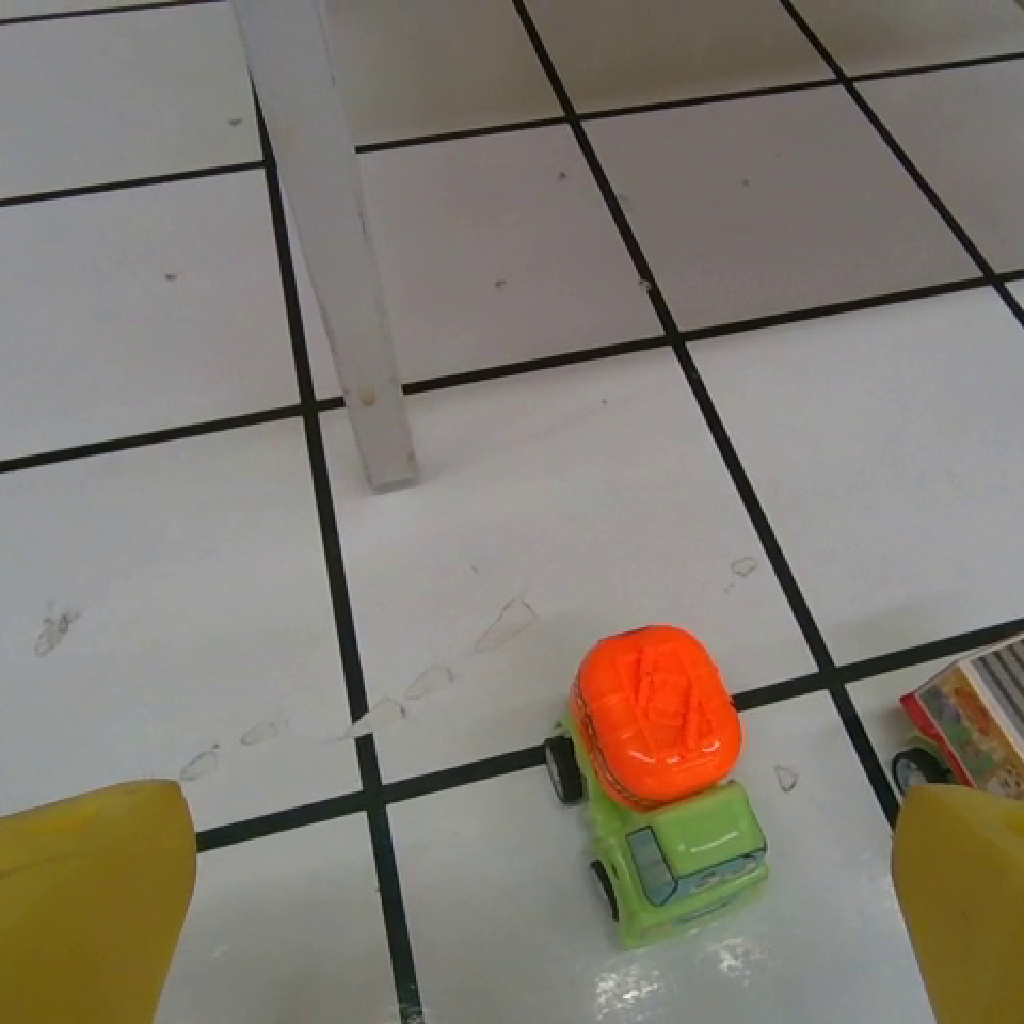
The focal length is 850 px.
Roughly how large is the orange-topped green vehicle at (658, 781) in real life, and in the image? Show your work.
Actual size ≈ 5.5 cm
Edges: (599, 644), (716, 916)
Apparent size = √((716 - 599)² + (916 - 644)²) = 296 px
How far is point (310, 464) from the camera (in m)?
0.208
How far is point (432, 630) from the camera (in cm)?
18.6
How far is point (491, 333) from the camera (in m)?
0.230
